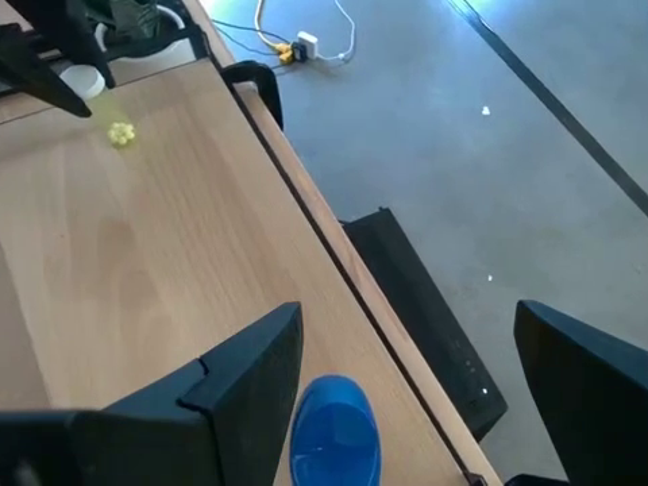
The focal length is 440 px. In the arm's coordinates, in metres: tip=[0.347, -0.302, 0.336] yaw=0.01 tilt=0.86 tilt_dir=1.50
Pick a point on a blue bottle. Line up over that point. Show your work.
Blue bottle: at (336, 428)
Going straight down, the gripper lands at: (373, 393)
Offset right in the image ≈ -0.017 m
Offset up in the image ≈ -0.017 m
Image right, in the arm's axes = (cos(yaw), sin(yaw)) = (cos(0.01), sin(0.01)) = (1.000, 0.010)
Image up, in the arm's axes = (-sin(yaw), cos(yaw)) = (-0.010, 1.000)
Move = offset right × image right + offset up × image up = -0.017 × (1.000, 0.010) + (-0.017) × (-0.010, 1.000) = (-0.017, -0.017) m
Target = tip + move = (0.347, -0.302) + (-0.017, -0.017) = (0.330, -0.319) m
Length of the move = √((-0.017)² + (-0.017)²) = 0.024 m
Lined up already (within 0.02 m)? 0.024 ≥ 0.02, so no
